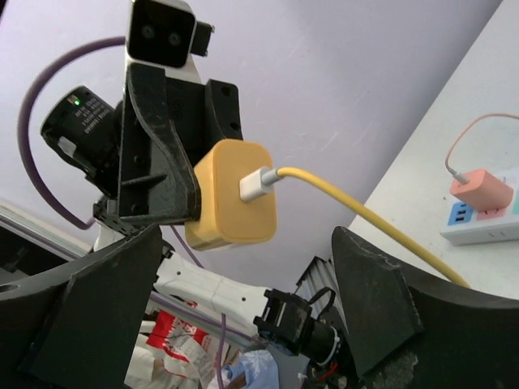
Holding the gripper still, which way must the white power strip be shifted, left or right as the camera sees it, to end up at the gripper? Answer: Left
Are both of these false from the camera's view: 'the white power strip is left of the gripper' and 'the gripper is right of the white power strip'? Answer: Yes
